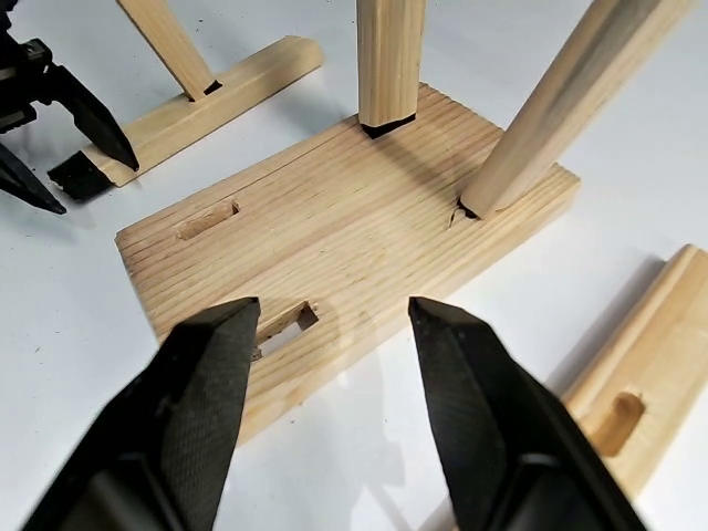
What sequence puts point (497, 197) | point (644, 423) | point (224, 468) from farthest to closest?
point (497, 197) > point (644, 423) > point (224, 468)

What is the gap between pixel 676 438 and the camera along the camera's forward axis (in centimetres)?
14.0

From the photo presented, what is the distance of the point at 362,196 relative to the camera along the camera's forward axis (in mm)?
185

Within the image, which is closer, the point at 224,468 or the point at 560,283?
the point at 224,468

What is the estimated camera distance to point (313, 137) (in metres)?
0.215

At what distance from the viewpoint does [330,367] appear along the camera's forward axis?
0.499 ft

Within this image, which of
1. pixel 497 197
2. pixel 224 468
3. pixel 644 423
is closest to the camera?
pixel 224 468

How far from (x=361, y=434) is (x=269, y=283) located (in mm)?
81

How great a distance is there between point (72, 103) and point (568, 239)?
0.319m

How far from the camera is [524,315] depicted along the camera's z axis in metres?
0.172

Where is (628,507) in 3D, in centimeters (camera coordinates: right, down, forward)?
(4.0, 3.1, 4.7)

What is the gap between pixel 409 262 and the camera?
0.163 metres

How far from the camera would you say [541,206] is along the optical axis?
0.585 feet

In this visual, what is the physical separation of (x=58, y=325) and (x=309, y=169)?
16.9cm

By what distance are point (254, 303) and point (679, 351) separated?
168 mm

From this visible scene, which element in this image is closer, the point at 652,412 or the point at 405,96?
the point at 652,412

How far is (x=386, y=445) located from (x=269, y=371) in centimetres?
6.0

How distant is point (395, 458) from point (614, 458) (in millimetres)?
80

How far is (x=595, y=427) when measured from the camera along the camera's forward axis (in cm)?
12.7

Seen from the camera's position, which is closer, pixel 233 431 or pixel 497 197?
pixel 233 431

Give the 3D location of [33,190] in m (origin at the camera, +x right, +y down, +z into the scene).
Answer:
(-0.180, -0.054, 0.190)

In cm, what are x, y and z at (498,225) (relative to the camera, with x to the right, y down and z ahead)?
(7.7, -3.1, 17.1)

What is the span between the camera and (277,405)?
0.474 feet
